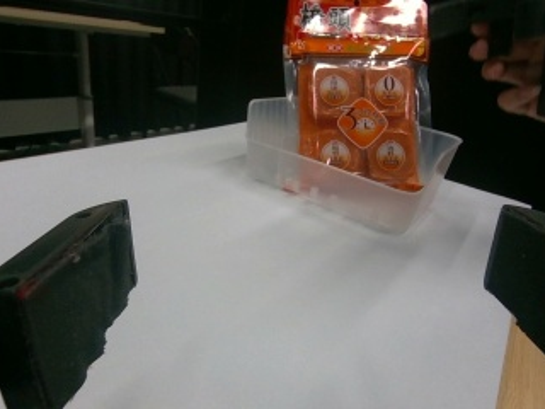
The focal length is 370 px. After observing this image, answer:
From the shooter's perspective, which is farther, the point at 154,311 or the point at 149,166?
the point at 149,166

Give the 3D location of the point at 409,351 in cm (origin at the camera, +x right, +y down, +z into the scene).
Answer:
(8.9, 9.6, 23.9)

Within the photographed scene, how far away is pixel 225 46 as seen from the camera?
1446 mm

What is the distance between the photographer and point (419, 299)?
292 mm

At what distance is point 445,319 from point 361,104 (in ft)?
0.795

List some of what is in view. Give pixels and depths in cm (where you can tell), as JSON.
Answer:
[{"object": "clear plastic tub", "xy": [356, 183]}, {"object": "orange snack packet", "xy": [356, 92], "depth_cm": 41.2}]

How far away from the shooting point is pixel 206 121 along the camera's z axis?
161.1cm

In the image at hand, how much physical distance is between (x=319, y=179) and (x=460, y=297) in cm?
18.1

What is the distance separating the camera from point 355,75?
410 mm

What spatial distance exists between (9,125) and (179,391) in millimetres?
1760

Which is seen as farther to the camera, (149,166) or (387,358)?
(149,166)

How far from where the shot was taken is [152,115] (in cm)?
249.2

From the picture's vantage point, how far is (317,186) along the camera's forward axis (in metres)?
0.414

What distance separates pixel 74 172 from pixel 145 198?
0.330 feet

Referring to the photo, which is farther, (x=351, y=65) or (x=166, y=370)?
(x=351, y=65)

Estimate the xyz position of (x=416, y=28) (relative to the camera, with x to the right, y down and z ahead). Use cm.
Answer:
(15.2, -18.6, 38.7)

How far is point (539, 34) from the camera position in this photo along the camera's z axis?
0.227 metres

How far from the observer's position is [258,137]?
1.585 feet
